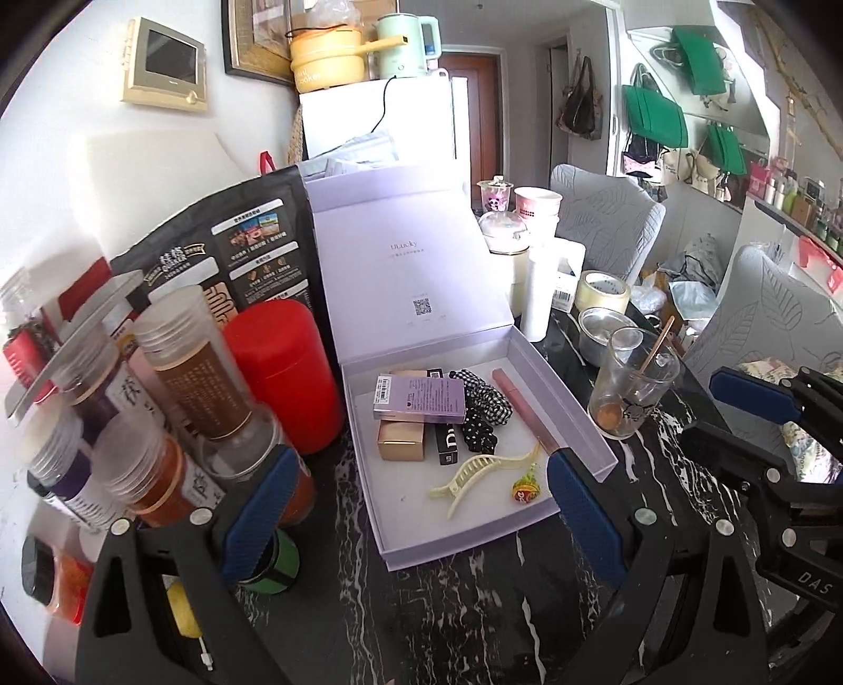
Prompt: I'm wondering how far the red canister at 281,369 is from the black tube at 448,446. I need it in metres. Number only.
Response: 0.173

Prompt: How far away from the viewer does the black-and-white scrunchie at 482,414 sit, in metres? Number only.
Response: 0.353

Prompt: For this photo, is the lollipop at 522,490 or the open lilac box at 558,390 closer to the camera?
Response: lollipop

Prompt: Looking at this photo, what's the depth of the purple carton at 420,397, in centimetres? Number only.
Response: 32.1

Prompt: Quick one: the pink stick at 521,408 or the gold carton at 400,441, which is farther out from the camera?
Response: pink stick

